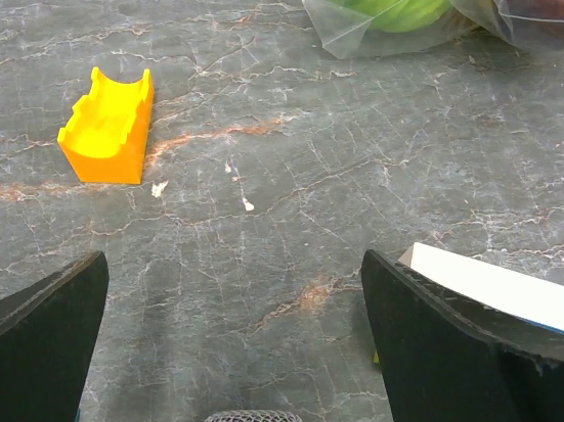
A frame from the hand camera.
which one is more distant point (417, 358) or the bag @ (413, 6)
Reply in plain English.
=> Of point (417, 358) and the bag @ (413, 6), the more distant from the viewpoint is the bag @ (413, 6).
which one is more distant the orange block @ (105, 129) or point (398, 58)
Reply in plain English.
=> Of the orange block @ (105, 129) and point (398, 58), the more distant from the viewpoint is point (398, 58).
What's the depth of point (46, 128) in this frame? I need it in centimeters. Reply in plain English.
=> Point (46, 128) appears at a camera distance of 23.6 cm.
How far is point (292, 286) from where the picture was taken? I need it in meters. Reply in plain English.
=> In camera coordinates, point (292, 286) has a depth of 0.212 m.
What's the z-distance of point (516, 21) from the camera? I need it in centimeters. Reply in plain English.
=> The estimated depth of point (516, 21) from the camera is 23.1 cm.
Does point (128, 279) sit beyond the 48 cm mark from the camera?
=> no
